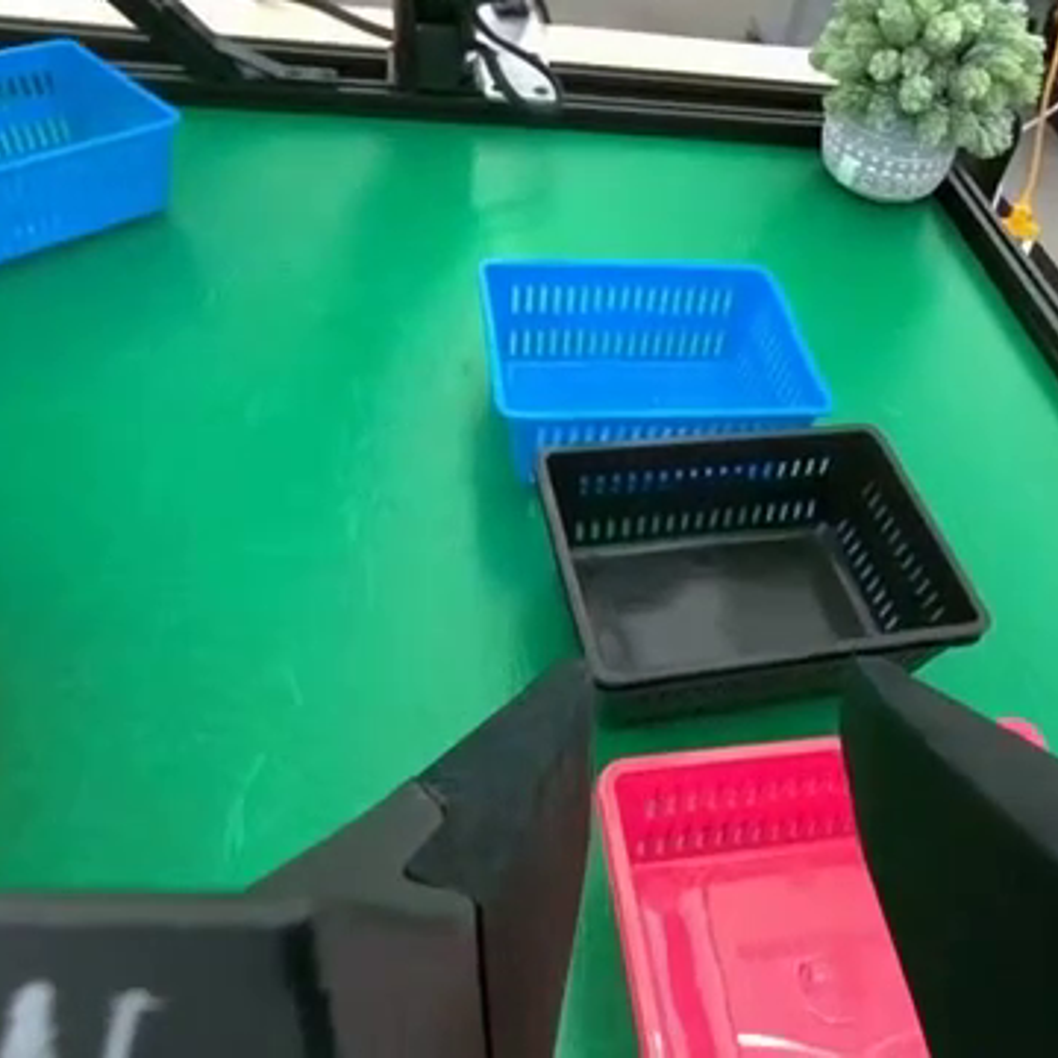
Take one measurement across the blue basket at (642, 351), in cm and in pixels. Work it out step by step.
Physical size ≈ 15.1 cm
Opposite edges: (491, 375), (791, 316)
Apparent size = √((791 − 491)² + (375 − 316)²) = 306 px
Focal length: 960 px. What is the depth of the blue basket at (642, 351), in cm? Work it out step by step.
Distance from the camera = focal length × physical size / apparent size = 960 × 15.1 / 306 = 47.4 cm
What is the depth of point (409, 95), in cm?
63.6
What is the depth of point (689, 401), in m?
0.486
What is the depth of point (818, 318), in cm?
56.3
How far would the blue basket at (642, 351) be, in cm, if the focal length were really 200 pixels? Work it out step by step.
Distance from the camera = focal length × physical size / apparent size = 200 × 15.1 / 306 = 9.9 cm
